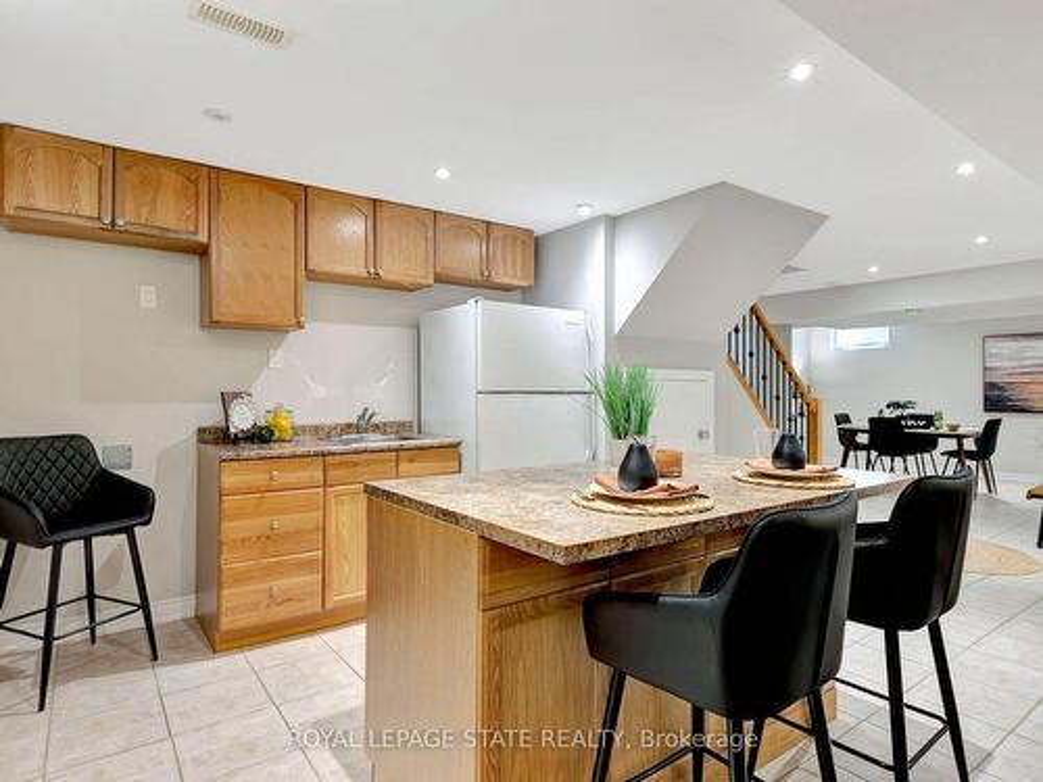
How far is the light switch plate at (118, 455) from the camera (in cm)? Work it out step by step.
Edges: (100, 456), (133, 456)
True size ≈ 16.9 cm
Apparent size = 133 - 100 = 33 px
Focal length ≈ 630 px
Depth = focal length * true size / apparent size = 630 * 16.9 / 33 = 322.6 cm
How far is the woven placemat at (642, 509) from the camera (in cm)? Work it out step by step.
Edges: (574, 502), (714, 505)
True size ≈ 34.5 cm
Apparent size = sqrt((714 - 574)^2 + (505 - 502)^2) = 140 px
Depth = focal length * true size / apparent size = 630 * 34.5 / 140 = 155.2 cm
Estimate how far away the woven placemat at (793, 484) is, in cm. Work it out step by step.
Edges: (735, 480), (853, 481)
True size ≈ 36.7 cm
Apparent size = sqrt((853 - 735)^2 + (481 - 480)^2) = 118 px
Depth = focal length * true size / apparent size = 630 * 36.7 / 118 = 195.9 cm
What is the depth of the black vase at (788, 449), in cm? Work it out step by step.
Edges: (788, 432), (788, 469)
True size ≈ 12.1 cm
Apparent size = 469 - 432 = 37 px
Depth = focal length * true size / apparent size = 630 * 12.1 / 37 = 206.0 cm
